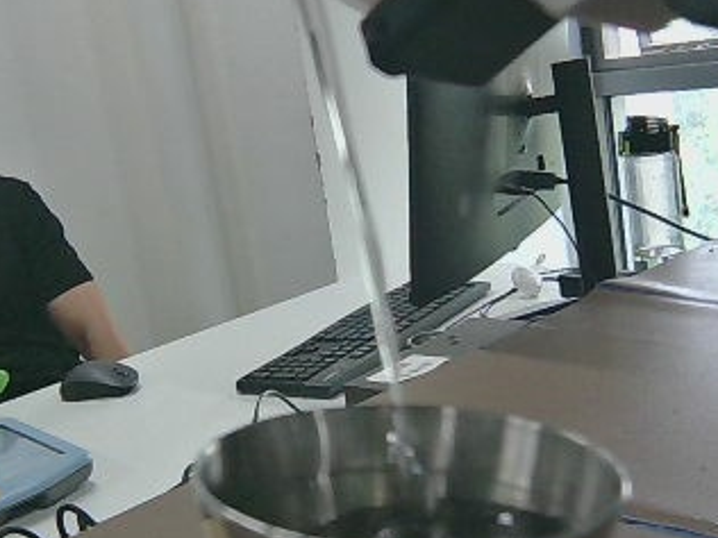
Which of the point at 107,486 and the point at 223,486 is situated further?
the point at 107,486

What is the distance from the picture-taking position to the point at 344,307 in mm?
1584

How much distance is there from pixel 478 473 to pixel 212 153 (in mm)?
2601

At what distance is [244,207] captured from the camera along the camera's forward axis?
8.782ft

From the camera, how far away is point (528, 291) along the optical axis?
4.820ft

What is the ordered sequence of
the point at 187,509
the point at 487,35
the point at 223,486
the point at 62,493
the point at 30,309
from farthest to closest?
the point at 30,309 → the point at 62,493 → the point at 187,509 → the point at 487,35 → the point at 223,486

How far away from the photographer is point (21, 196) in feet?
5.656

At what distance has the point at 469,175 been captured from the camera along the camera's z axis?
3.559ft

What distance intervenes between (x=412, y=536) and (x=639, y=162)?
4.263 feet

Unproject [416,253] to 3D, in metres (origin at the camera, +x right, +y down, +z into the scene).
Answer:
(0.055, -0.015, 1.006)

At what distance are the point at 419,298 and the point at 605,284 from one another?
23.0 cm

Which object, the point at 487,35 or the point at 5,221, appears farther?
the point at 5,221

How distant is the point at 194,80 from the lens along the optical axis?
2.668 metres

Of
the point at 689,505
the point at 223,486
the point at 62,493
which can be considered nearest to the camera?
the point at 223,486

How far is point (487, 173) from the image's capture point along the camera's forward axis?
1.128m

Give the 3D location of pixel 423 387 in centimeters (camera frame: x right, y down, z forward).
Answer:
(5.5, 10.1, 90.4)

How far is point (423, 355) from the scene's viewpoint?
3.642ft

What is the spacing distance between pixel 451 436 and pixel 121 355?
160.2cm

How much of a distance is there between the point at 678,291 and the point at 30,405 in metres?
0.821

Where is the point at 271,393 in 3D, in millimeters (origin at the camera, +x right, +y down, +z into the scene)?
(-104, 149, 1254)

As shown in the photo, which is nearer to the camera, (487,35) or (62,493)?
(487,35)

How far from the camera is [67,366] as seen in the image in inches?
67.38

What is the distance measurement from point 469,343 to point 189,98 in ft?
5.765
